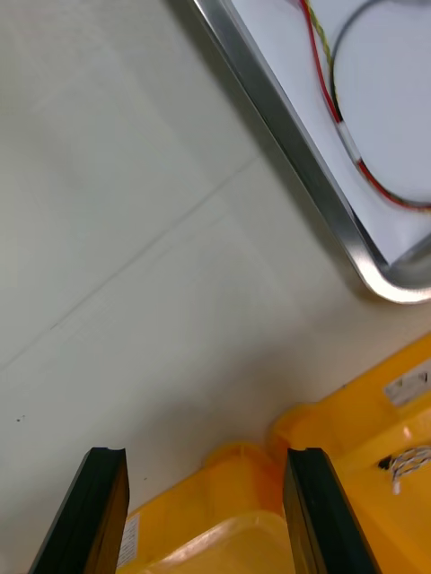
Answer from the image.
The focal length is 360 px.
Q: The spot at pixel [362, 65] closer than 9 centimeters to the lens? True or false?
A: false
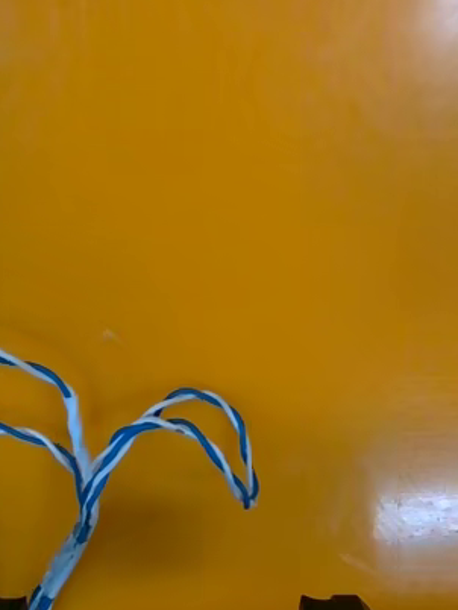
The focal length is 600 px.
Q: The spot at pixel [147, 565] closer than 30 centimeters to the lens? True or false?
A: true
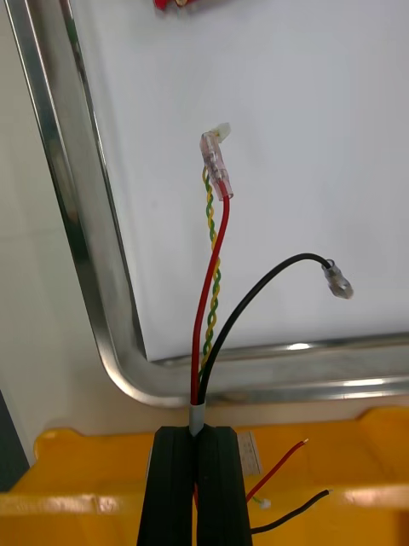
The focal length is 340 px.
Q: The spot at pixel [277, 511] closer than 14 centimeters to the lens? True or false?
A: false
